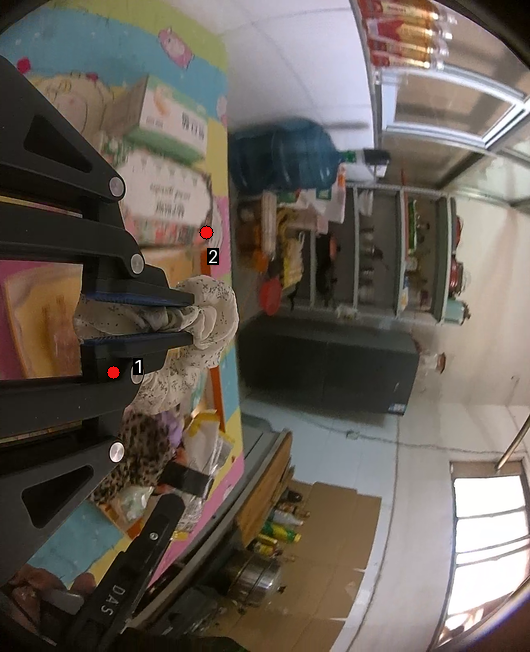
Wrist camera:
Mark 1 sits 71 millimetres from the camera.
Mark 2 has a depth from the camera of 247 millimetres.
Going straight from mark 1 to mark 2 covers 207 millimetres.
